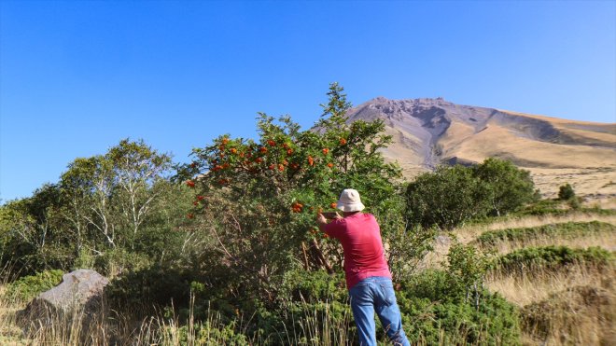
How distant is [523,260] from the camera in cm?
675

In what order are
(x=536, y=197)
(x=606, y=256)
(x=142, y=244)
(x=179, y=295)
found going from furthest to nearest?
(x=536, y=197) > (x=142, y=244) > (x=179, y=295) > (x=606, y=256)

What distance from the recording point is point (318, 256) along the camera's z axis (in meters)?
6.56

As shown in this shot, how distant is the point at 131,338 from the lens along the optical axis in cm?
588

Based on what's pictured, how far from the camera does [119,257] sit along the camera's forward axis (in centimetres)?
1533

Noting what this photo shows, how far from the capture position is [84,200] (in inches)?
704

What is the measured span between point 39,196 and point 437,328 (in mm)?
21441

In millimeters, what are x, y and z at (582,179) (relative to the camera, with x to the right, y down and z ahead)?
(52956, 1259, 72312)

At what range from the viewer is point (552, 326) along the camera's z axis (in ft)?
13.9

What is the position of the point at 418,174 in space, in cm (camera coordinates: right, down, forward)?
(686, 12, 2330)

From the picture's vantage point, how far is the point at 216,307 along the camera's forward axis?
575cm

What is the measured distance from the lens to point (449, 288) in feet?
16.9

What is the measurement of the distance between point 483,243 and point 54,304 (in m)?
10.6

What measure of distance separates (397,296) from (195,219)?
3.32m

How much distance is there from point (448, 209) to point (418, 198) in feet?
5.61

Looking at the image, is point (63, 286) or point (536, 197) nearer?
point (63, 286)

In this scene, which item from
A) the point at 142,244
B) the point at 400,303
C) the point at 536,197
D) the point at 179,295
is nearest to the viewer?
the point at 400,303

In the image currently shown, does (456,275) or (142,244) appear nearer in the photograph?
(456,275)

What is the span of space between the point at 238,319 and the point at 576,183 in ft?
255

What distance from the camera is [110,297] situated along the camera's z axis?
305 inches

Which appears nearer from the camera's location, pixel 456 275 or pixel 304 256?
pixel 456 275

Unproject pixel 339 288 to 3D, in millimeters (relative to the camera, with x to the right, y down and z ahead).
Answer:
(446, 1653, 5359)

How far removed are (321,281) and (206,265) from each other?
1.89m
